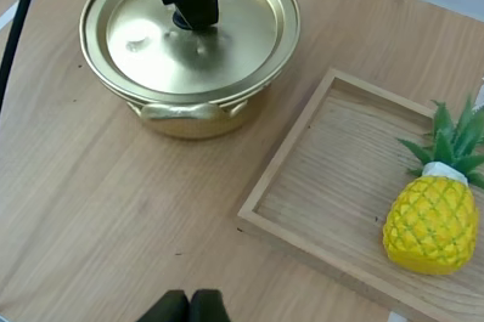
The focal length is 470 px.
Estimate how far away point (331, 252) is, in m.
0.345
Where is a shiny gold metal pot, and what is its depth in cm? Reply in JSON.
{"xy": [191, 85], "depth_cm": 33.7}
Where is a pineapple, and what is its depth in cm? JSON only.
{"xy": [432, 222], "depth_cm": 29.3}
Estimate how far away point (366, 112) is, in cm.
40.2
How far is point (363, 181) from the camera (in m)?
0.372
